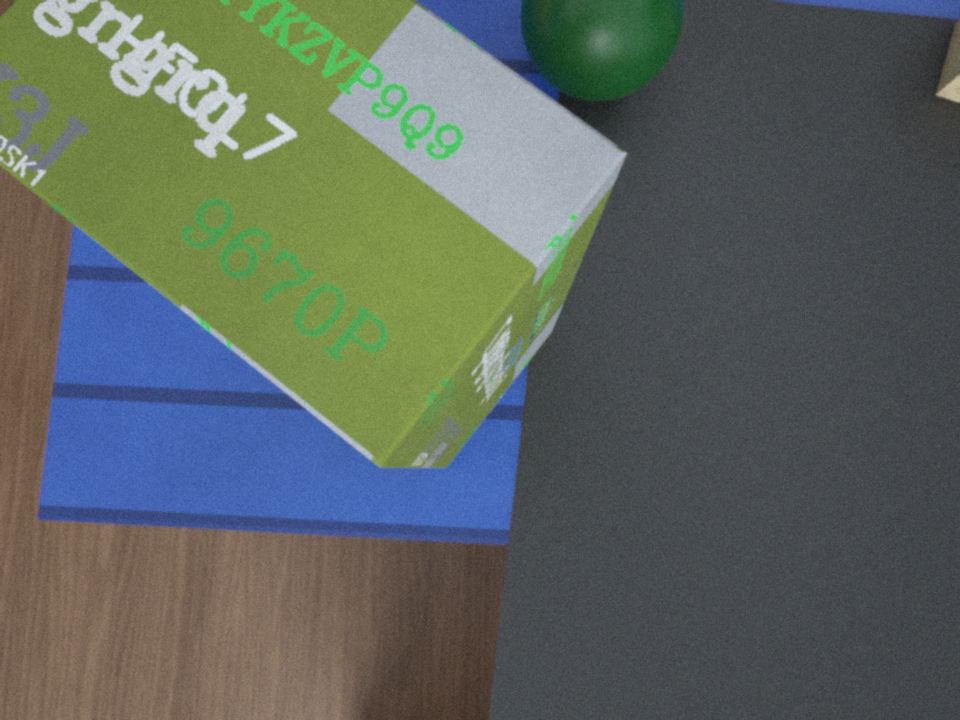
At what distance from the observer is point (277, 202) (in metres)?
0.125

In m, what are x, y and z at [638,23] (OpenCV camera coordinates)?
(0.051, -0.108, 0.256)

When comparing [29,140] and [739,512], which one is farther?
[739,512]

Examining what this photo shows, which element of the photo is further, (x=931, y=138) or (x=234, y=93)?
(x=931, y=138)

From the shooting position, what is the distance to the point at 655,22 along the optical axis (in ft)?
0.848

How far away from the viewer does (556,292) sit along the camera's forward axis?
0.619 feet

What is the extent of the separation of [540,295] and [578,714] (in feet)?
0.593

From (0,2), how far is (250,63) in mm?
1423

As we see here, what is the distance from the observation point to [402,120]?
4.96 inches

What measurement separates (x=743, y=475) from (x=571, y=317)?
8.4cm

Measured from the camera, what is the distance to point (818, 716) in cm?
27.5

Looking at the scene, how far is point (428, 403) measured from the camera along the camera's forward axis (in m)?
0.120

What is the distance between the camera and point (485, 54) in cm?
12.7

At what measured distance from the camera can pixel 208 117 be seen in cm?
12.7

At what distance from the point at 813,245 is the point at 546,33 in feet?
0.413

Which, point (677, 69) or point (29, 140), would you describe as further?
point (677, 69)

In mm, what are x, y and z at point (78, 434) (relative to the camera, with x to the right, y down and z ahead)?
(-148, 27, 293)
